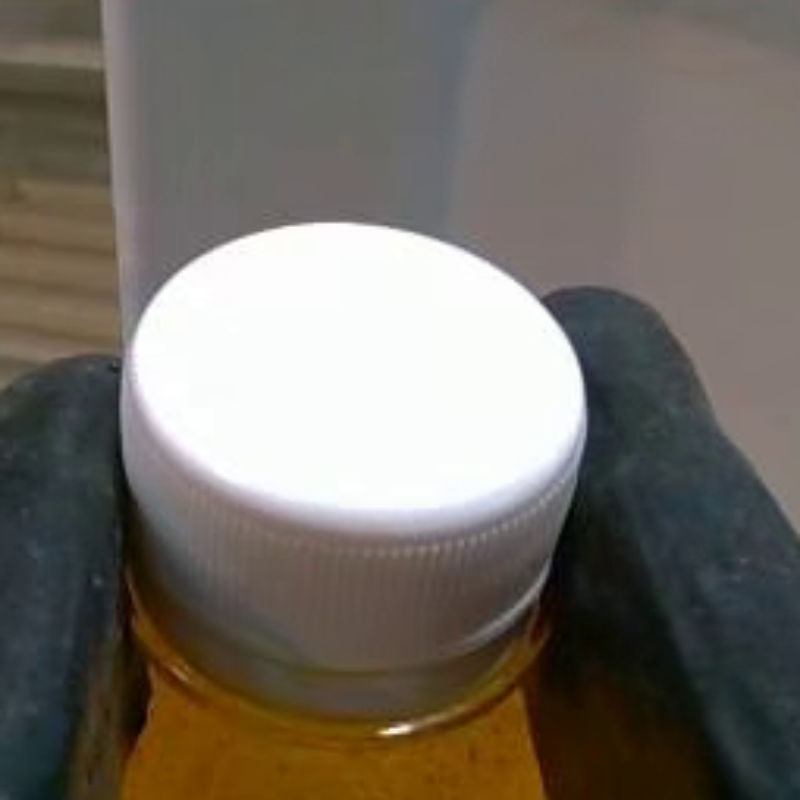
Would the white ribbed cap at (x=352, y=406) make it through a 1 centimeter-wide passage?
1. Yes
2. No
2. No
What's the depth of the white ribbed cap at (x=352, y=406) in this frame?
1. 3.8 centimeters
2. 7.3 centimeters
2. 7.3 centimeters
